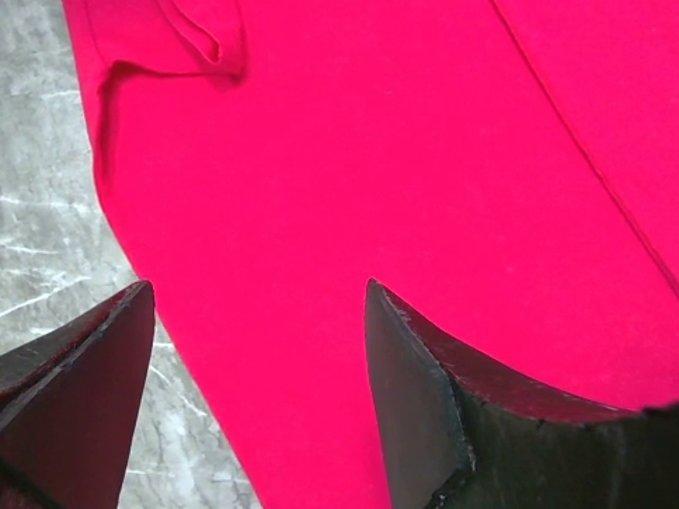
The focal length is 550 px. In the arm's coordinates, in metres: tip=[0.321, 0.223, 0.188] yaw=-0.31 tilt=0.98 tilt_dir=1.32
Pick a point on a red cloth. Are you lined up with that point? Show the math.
Red cloth: at (463, 119)
Spot straight below the gripper: (298, 289)
Offset right in the image ≈ 0.096 m
Offset up in the image ≈ 0.097 m
Image right, in the arm's axes = (cos(yaw), sin(yaw)) = (cos(-0.31), sin(-0.31)) = (0.952, -0.305)
Image up, in the arm's axes = (-sin(yaw), cos(yaw)) = (0.305, 0.952)
Move = offset right × image right + offset up × image up = 0.096 × (0.952, -0.305) + 0.097 × (0.305, 0.952) = (0.121, 0.063) m
New position = tip + move = (0.321, 0.223) + (0.121, 0.063) = (0.442, 0.286) m
Length of the move = √(0.121² + 0.063²) = 0.136 m
Lined up (within 0.02 m)? 0.136 ≥ 0.02, so no
